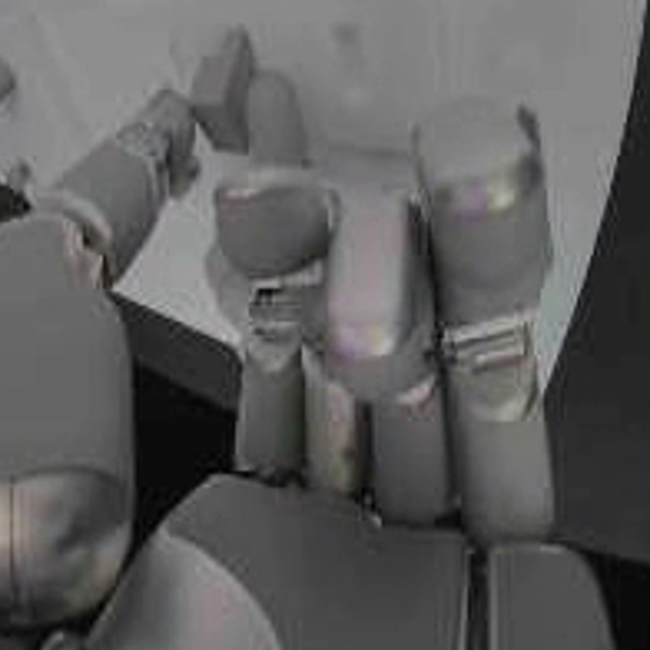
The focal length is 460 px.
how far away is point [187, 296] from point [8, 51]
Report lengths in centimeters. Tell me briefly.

About 17.5 cm, straight-line.

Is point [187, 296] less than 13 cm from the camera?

no

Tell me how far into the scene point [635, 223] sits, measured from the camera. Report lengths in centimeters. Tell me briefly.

I'd estimate 14.1 cm.

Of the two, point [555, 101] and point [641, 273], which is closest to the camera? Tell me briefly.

Closer: point [555, 101]

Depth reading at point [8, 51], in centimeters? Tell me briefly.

About 16.5 cm from the camera.

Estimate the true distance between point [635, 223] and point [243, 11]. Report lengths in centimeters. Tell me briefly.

Around 14.3 cm, point to point.

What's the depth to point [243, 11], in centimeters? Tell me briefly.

11.9 cm from the camera.

